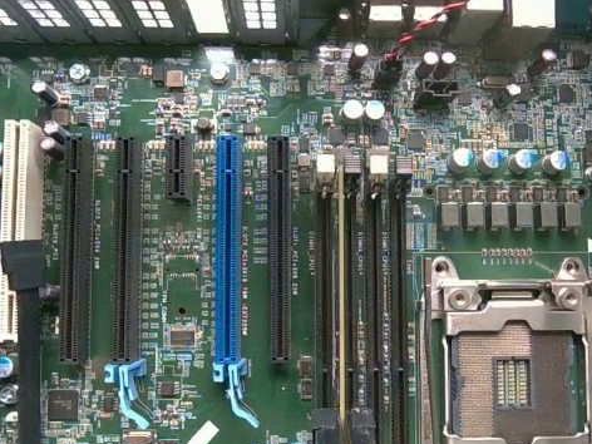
**From where this photo was taken, how far away is the motherboard at (x=162, y=114)? A rough figure will do.**
212 mm

**Find the depth of the empty processor socket at (x=516, y=381). A rough figure will do.**
197 mm

**I'm checking: the spot at pixel (x=521, y=10) further than 500 mm from the camera?**
Nope

**How far away from the viewer does the spot at pixel (x=13, y=137) sit? A rough figure will do.**
195 mm

**How far does the spot at pixel (x=363, y=203) lie from the point of view of this shot? A rough figure will do.**
205 mm

**how far away is the motherboard at (x=162, y=114) from the empty processor socket at (x=516, y=381)
A rough figure will do.**
185 mm

**Would the spot at pixel (x=77, y=351) be more than 300 mm from the camera in this shot?**
Nope

